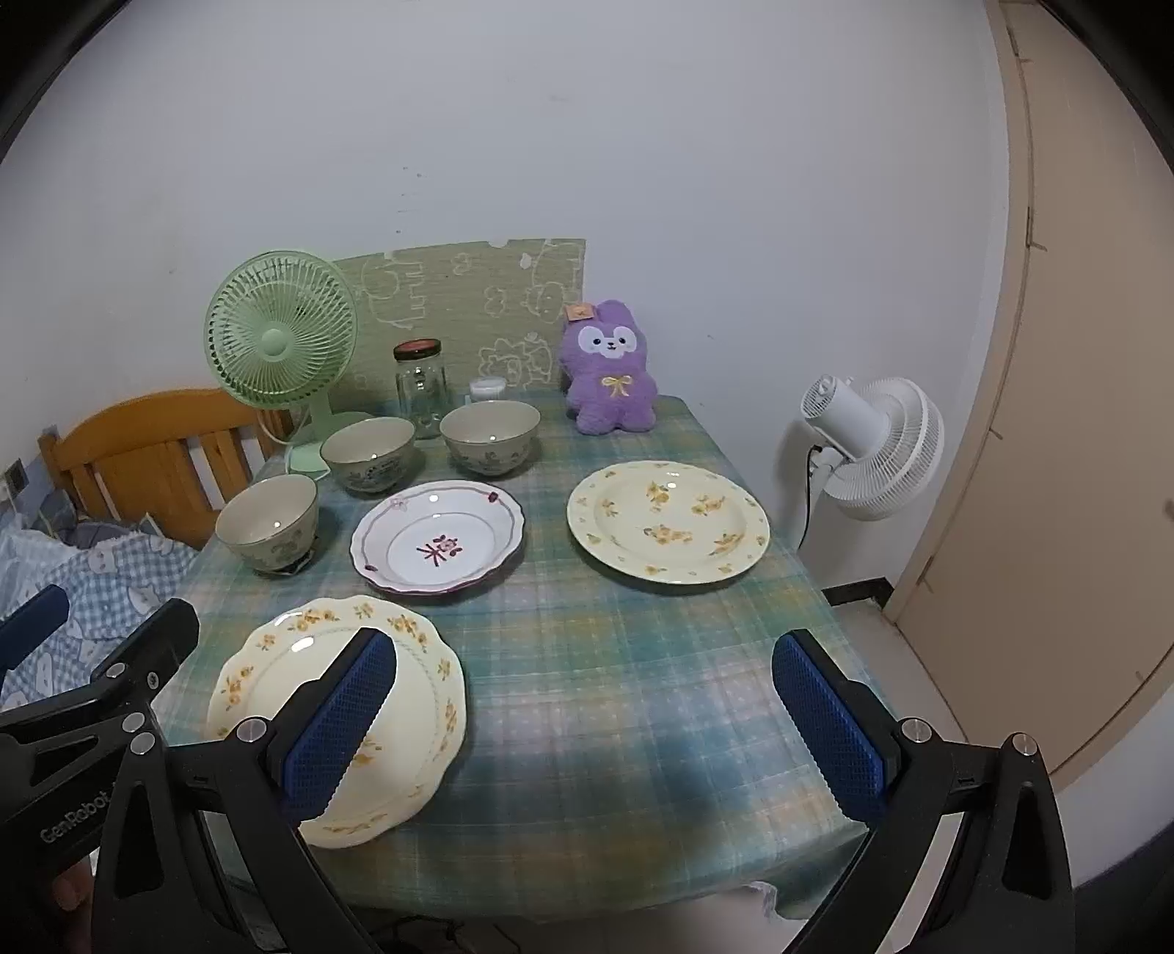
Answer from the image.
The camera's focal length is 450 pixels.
Q: How is the purple plush positioned relative to the camera? Give its x, y, z in inches, where the axes are x right, y up, z backward.
A: (1.4, 7.9, -25.3)
